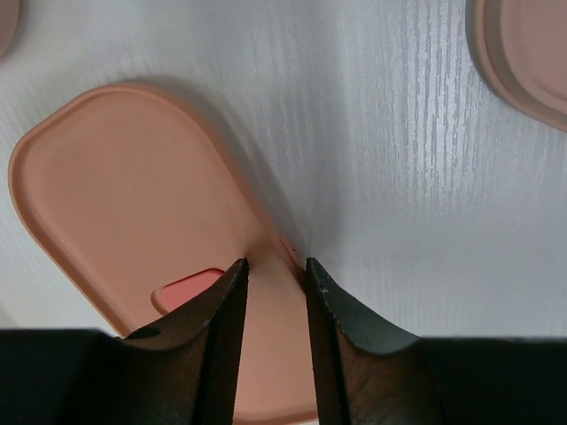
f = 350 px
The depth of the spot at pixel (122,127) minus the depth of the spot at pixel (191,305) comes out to four centimetres.
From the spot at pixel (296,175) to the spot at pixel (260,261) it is four centimetres.
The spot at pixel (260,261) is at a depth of fifteen centimetres.
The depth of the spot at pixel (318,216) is fourteen centimetres.
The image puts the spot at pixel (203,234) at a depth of fifteen centimetres.
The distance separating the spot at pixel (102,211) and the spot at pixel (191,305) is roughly eight centimetres.
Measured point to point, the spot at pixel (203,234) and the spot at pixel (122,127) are five centimetres apart.
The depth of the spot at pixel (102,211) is fifteen centimetres.
